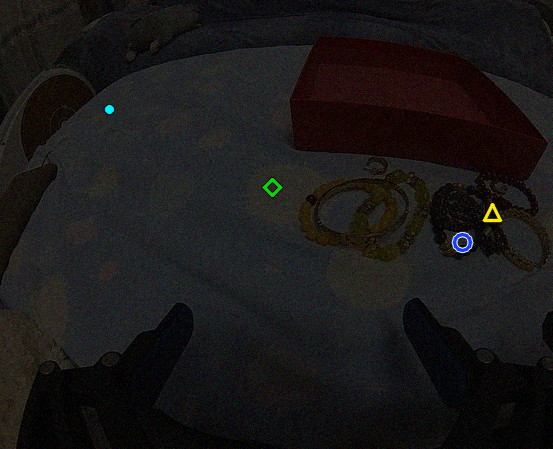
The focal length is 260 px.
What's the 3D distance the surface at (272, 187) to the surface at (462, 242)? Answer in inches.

5.7

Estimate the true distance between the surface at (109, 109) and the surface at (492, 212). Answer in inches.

21.9

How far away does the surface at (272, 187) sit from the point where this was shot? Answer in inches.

7.7

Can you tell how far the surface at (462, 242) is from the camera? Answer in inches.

5.8

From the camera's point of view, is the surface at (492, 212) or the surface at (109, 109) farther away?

surface at (109, 109)

